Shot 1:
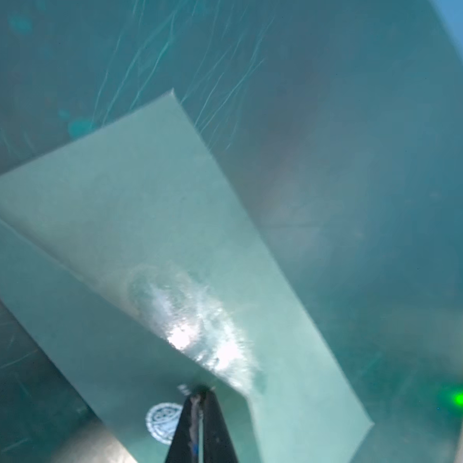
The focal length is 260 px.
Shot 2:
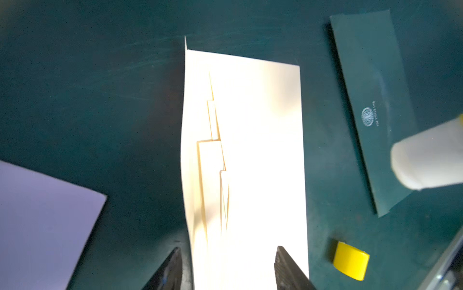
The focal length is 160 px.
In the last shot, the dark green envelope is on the right.
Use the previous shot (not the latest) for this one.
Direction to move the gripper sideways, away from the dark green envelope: right.
